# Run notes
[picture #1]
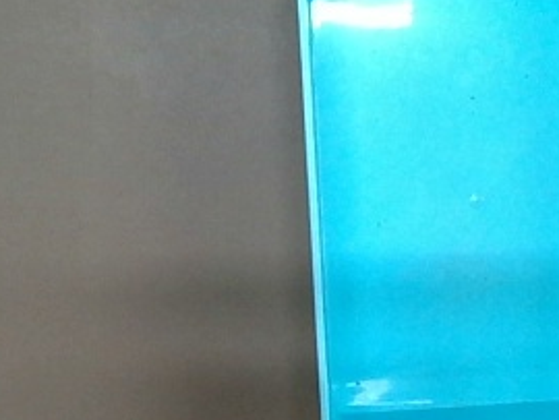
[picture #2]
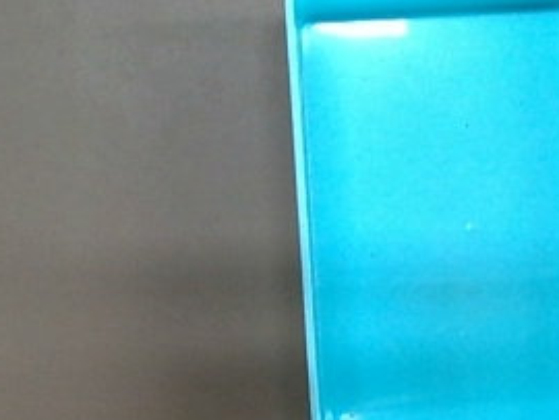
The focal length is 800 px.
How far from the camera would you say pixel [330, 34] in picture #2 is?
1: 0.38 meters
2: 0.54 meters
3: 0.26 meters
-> 2
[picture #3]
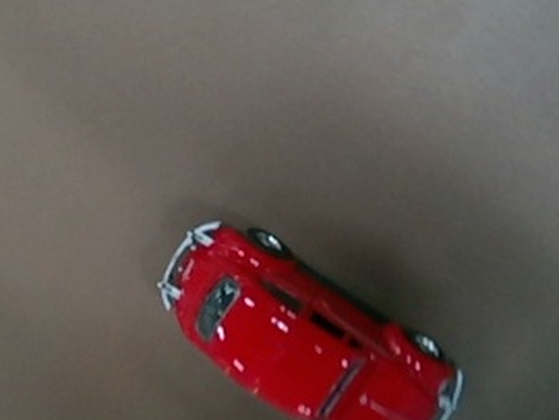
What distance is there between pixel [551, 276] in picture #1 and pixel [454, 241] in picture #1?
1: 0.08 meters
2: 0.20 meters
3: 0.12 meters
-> 1
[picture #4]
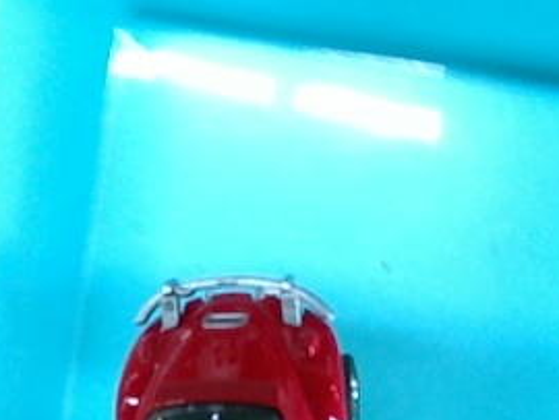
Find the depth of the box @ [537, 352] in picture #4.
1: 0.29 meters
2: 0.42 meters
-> 1
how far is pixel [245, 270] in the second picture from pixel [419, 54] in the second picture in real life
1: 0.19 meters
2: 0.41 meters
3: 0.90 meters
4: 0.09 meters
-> 1
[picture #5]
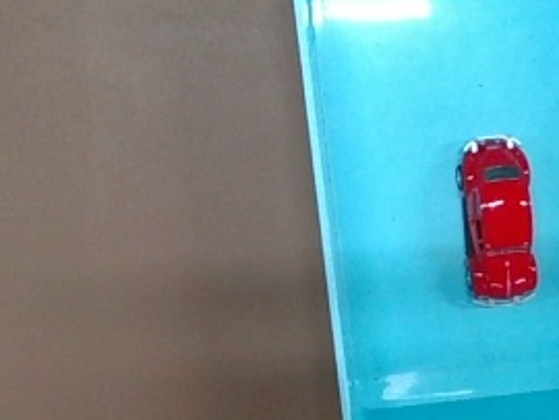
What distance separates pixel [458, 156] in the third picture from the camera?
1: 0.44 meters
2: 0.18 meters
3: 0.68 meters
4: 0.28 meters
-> 4
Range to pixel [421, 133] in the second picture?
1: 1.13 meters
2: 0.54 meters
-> 2
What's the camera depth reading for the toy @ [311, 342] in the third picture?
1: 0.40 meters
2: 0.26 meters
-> 2
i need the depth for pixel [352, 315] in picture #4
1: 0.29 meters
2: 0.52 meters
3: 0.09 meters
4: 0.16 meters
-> 1
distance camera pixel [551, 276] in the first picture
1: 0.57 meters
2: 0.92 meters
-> 1
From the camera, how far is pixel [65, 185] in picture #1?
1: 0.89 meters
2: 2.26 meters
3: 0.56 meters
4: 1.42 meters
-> 3
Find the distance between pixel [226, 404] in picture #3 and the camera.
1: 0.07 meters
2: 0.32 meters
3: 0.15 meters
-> 2
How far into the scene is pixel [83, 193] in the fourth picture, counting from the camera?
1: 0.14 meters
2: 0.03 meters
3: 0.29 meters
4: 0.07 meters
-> 3
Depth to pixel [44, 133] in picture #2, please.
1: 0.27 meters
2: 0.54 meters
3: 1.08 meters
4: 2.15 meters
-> 2
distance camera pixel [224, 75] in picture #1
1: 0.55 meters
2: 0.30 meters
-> 1
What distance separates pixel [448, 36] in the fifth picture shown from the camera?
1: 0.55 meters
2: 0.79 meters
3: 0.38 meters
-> 1
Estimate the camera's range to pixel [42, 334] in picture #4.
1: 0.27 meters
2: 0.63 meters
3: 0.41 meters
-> 1
